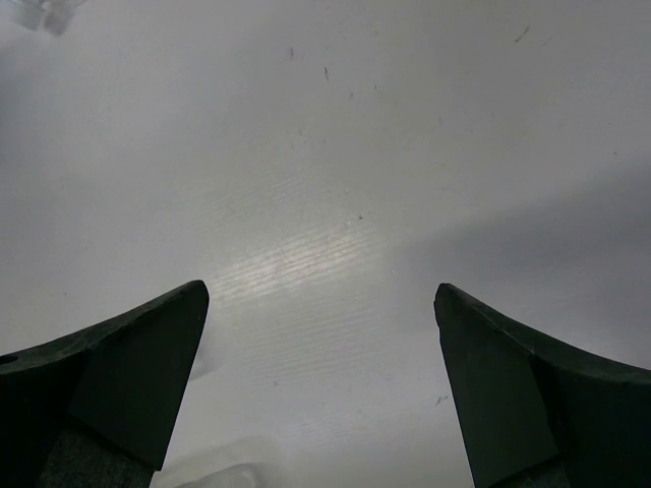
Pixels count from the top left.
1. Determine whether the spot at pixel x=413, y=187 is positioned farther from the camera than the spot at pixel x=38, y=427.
yes
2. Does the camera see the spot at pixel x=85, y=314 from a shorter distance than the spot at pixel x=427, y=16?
no
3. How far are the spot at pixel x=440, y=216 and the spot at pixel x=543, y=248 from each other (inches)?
3.0 inches
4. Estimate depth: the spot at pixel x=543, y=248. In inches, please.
11.2 inches
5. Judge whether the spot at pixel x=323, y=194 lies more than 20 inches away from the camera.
no
